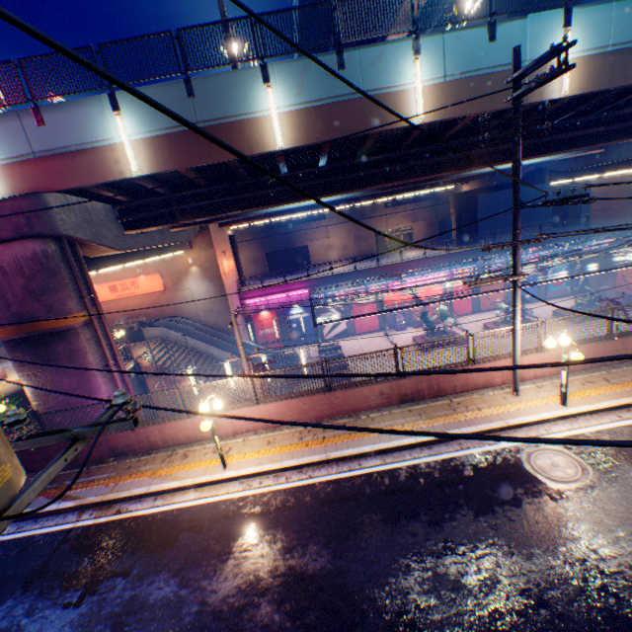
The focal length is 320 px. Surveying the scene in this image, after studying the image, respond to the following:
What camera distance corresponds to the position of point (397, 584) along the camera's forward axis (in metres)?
6.18

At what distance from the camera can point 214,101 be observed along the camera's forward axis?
10.5 m

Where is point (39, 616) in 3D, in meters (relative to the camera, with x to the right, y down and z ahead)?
(-5.93, 6.46, 6.79)

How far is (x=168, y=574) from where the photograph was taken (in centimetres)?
718

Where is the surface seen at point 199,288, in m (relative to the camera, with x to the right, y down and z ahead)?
(-10.53, -2.46, 28.67)

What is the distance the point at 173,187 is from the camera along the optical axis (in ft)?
46.8

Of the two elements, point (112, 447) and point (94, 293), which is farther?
point (94, 293)

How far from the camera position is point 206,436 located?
37.2 feet

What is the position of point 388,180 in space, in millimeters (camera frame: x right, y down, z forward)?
(3374, -6311, 14688)

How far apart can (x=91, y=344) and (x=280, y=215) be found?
22.1m

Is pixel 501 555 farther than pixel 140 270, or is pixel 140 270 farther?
pixel 140 270

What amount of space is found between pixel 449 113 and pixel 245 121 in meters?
7.05

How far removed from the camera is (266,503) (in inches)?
338

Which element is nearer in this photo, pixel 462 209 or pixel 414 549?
pixel 414 549

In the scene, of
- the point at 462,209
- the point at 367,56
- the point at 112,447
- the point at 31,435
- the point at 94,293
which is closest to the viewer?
the point at 31,435

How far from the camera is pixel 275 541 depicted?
7.48 meters

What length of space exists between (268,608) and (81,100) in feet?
49.0

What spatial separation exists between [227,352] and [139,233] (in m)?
12.0

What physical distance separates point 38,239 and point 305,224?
43.3m

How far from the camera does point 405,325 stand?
34.1 m

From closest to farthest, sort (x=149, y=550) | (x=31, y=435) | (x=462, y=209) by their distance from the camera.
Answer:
(x=31, y=435) → (x=149, y=550) → (x=462, y=209)

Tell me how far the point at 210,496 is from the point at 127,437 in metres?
4.23

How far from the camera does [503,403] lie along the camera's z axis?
1046 centimetres
